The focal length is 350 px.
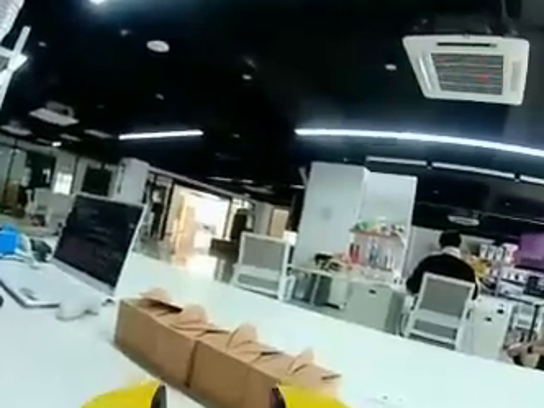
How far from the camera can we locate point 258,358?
1.461 feet

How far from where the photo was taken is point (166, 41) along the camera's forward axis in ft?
10.556

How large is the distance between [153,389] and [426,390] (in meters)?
0.718

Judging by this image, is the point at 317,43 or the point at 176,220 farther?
the point at 176,220

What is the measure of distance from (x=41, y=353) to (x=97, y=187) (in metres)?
5.231

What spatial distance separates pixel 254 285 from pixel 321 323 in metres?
1.962

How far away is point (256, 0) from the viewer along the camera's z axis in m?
2.447

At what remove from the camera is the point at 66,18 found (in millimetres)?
2729

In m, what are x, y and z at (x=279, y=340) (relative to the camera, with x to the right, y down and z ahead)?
(0.025, 0.338, 0.816)

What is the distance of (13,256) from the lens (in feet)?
2.881

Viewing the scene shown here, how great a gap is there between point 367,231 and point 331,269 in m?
0.790

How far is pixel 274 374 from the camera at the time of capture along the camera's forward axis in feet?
1.322

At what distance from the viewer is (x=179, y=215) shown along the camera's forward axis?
5034mm

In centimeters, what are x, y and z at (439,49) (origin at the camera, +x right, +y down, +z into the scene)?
(123.0, -109.4, 207.6)

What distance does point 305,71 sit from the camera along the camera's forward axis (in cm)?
342.2

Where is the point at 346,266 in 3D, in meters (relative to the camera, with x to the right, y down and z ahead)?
(0.861, 0.694, 3.828)

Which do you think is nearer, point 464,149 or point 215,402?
point 215,402

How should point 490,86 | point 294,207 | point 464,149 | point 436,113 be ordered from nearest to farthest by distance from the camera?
point 490,86
point 436,113
point 464,149
point 294,207

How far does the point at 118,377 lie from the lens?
423 mm

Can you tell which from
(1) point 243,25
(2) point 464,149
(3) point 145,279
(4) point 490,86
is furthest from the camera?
(2) point 464,149

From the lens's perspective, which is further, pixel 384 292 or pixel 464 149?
pixel 464 149

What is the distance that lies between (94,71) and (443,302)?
4792 millimetres

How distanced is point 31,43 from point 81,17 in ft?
3.276
